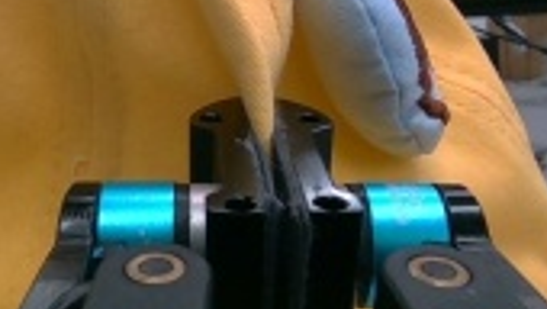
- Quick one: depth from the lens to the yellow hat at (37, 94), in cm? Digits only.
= 13.4
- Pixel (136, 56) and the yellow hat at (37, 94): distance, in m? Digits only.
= 0.022
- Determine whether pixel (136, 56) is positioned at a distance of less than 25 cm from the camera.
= yes
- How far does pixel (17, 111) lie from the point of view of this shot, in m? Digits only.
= 0.133
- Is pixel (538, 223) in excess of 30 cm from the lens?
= no
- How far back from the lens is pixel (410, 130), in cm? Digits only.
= 13.6
